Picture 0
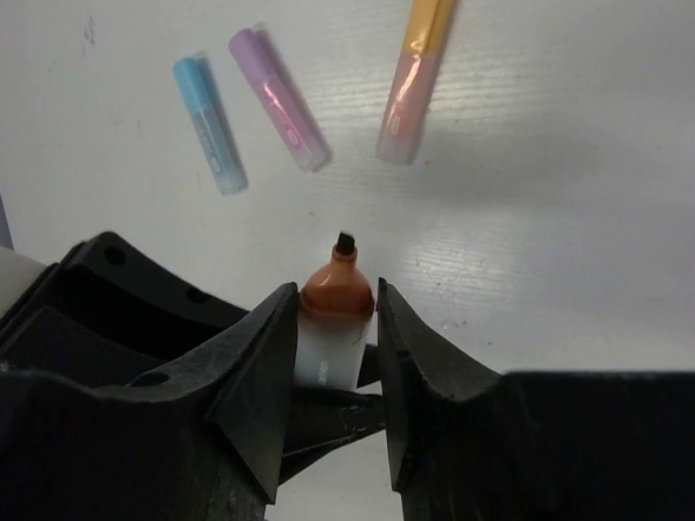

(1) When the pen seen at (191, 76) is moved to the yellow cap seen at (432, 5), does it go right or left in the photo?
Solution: right
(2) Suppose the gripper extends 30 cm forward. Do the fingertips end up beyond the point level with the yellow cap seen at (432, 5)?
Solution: Yes
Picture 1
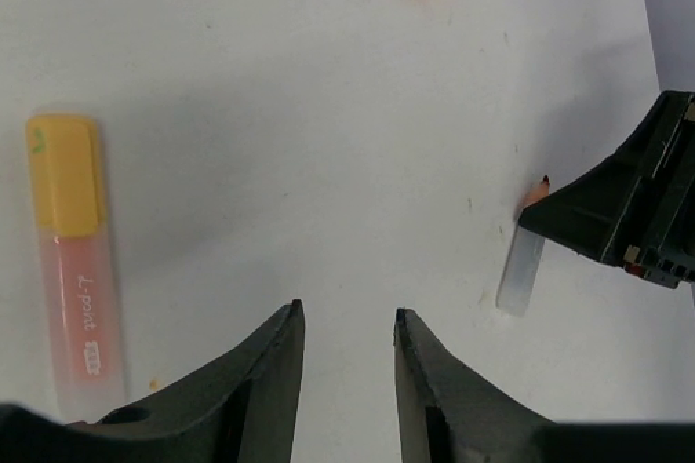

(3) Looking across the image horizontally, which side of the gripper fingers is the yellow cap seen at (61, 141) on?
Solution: left
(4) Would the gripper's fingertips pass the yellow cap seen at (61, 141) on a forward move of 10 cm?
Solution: Yes
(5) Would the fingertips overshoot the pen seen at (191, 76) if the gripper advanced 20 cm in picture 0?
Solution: No
